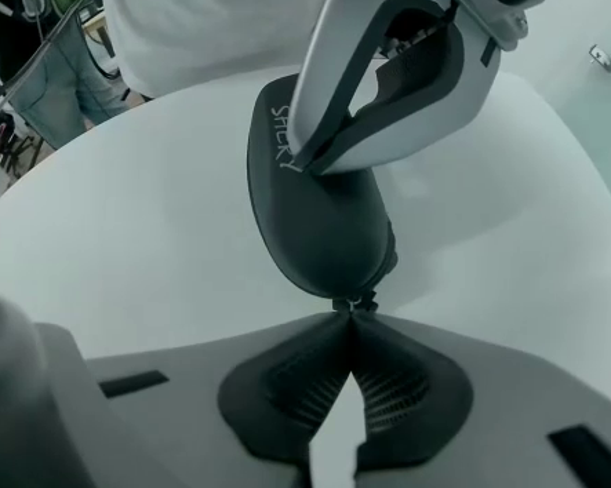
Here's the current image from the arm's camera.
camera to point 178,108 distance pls 0.197 metres
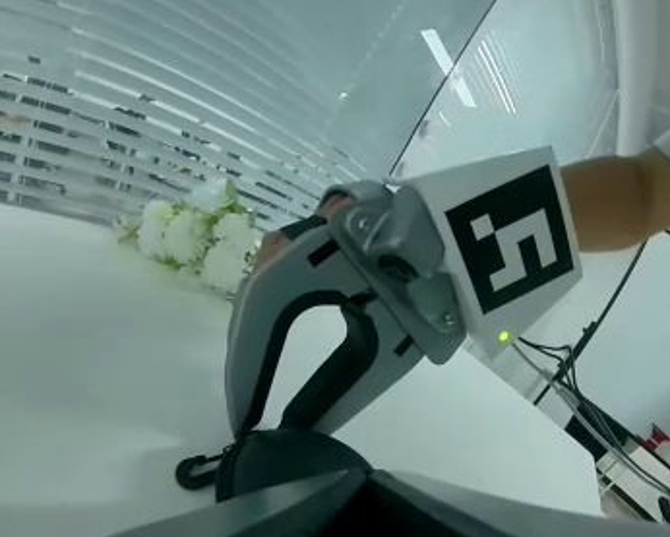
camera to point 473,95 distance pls 0.607 metres
